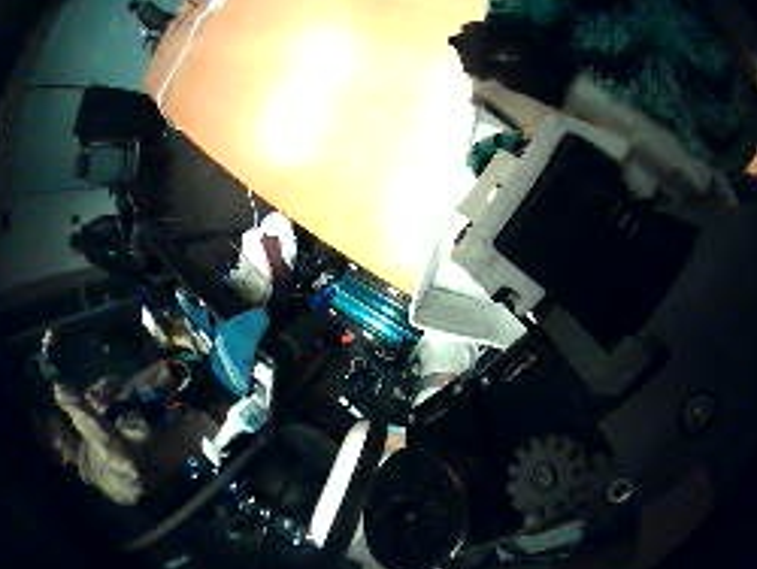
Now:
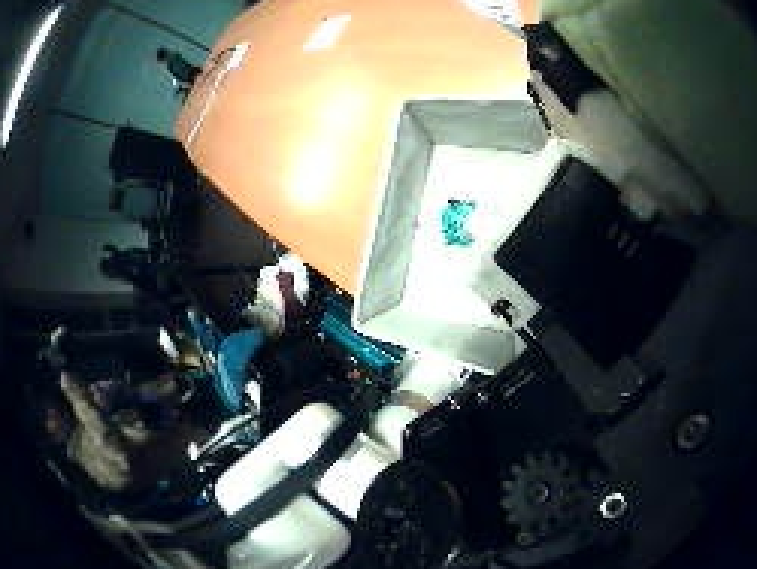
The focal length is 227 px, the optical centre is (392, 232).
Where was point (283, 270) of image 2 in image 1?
[267, 234]
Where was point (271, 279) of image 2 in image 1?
[254, 243]
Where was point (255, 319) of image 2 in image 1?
[240, 285]
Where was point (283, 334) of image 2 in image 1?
[270, 299]
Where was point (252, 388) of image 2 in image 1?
[259, 371]
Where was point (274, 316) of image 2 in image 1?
[260, 281]
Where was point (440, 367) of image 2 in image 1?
[460, 342]
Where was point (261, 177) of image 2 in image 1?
[253, 135]
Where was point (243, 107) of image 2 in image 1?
[227, 53]
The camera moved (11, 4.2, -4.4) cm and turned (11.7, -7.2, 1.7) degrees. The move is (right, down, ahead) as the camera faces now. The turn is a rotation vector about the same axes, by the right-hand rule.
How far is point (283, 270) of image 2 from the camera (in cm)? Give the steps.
Same point in image 1: (267, 234)
Lens distortion: too large to triangulate
Depth by eye: about 123.4 cm
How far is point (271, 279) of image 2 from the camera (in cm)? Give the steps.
Same point in image 1: (254, 243)
Lens distortion: too large to triangulate
Depth by eye: about 118.8 cm
